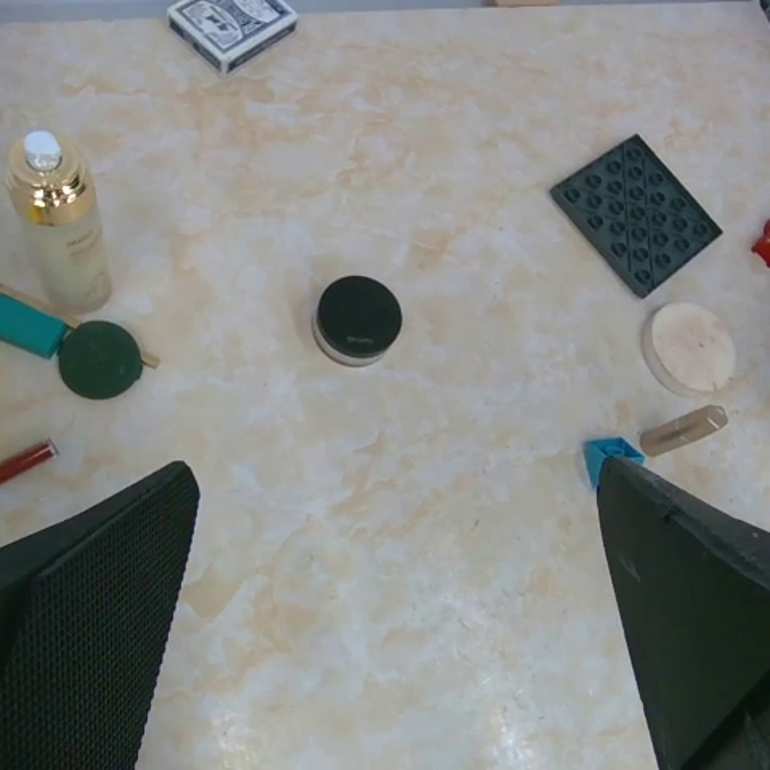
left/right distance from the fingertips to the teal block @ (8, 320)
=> 25.1 cm to the left
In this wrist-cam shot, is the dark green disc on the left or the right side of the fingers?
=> left
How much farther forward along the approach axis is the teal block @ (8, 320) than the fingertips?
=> 23.7 cm
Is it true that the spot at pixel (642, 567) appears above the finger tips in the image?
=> no
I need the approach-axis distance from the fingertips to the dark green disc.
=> 22.9 cm
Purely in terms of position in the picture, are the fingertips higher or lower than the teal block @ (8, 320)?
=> lower
